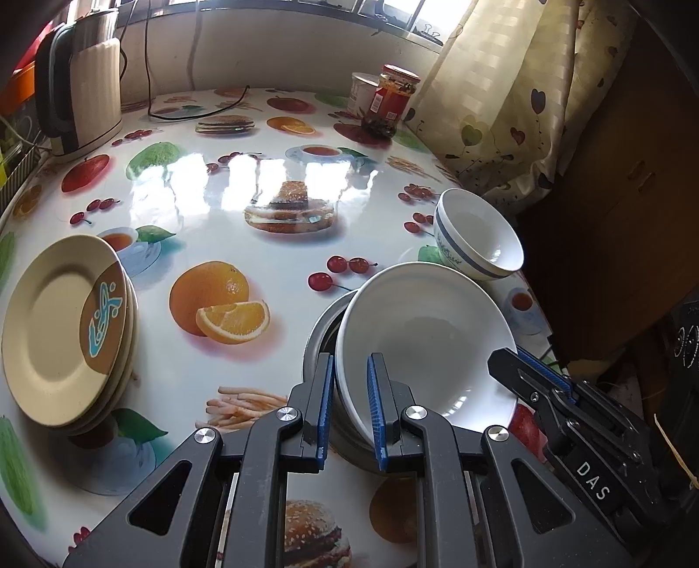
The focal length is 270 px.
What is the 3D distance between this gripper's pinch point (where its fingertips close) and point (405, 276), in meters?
0.058

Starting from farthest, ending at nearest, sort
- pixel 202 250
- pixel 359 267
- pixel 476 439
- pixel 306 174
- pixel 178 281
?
pixel 306 174
pixel 359 267
pixel 202 250
pixel 178 281
pixel 476 439

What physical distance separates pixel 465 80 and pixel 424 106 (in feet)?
0.410

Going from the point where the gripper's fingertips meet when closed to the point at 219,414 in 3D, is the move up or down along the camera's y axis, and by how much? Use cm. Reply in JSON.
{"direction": "down", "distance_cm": 4.3}

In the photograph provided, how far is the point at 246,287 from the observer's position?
0.199 meters

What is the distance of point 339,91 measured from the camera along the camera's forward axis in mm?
515

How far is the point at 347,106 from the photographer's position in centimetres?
45.7

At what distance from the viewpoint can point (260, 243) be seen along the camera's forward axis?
22.5 cm

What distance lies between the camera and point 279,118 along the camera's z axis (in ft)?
1.210

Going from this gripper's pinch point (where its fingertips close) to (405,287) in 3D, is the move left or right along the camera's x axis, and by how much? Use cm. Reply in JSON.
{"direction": "right", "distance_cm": 3.3}

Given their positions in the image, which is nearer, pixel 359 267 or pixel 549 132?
pixel 359 267

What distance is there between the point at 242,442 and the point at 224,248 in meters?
0.182

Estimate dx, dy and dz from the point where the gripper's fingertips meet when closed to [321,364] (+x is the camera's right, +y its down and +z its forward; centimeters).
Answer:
(-1.1, -0.5, -2.2)

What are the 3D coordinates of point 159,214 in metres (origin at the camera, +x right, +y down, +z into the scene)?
(-0.182, -0.076, 0.206)

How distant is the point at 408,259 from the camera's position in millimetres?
269

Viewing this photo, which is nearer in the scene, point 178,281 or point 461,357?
point 461,357

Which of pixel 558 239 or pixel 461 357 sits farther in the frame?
pixel 558 239

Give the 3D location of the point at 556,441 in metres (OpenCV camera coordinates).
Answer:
(0.089, 0.063, 0.075)

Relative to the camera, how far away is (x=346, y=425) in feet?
0.418

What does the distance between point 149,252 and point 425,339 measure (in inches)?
9.06

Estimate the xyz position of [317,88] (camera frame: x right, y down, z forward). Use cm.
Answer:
(-7.0, -48.2, 49.4)

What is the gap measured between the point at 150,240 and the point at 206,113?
0.969 ft

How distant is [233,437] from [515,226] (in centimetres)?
105.7

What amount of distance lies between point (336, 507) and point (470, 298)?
0.161 meters

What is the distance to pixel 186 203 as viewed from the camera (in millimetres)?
222

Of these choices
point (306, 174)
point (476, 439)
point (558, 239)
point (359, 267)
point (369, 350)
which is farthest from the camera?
point (558, 239)

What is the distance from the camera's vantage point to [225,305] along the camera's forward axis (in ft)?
0.611
